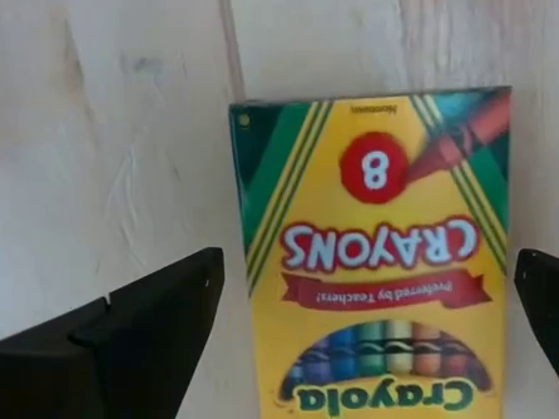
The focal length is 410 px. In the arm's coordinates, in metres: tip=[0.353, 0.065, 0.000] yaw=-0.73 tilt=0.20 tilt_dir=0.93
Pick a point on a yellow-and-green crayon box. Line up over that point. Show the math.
Yellow-and-green crayon box: at (369, 230)
Going straight down, the gripper lands at: (373, 264)
Offset right in the image ≈ -0.002 m
Offset up in the image ≈ 0.011 m
Image right, in the arm's axes = (cos(yaw), sin(yaw)) = (cos(-0.73), sin(-0.73)) = (0.745, -0.667)
Image up, in the arm's axes = (-sin(yaw), cos(yaw)) = (0.667, 0.745)
Move = offset right × image right + offset up × image up = -0.002 × (0.745, -0.667) + 0.011 × (0.667, 0.745) = (0.006, 0.010) m
Goal = tip + move = (0.353, 0.065) + (0.006, 0.010) = (0.359, 0.075) m
Length of the move = √(0.006² + 0.010²) = 0.012 m
Lined up before the move (within 0.02 m)? 0.012 < 0.02, so yes
